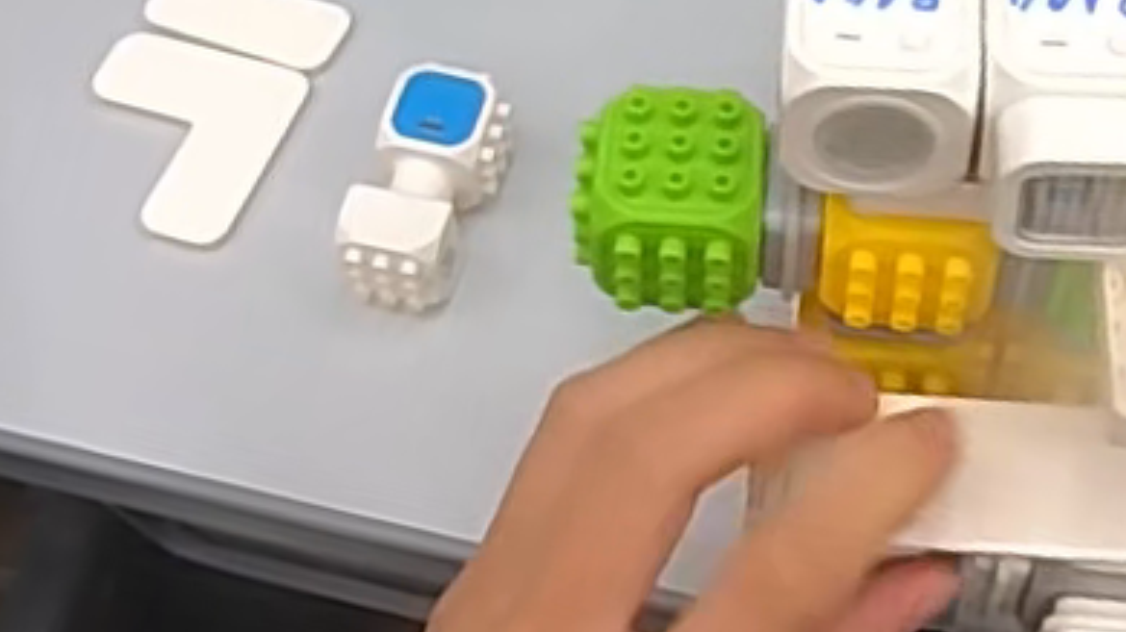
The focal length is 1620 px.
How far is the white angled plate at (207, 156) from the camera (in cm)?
49.5
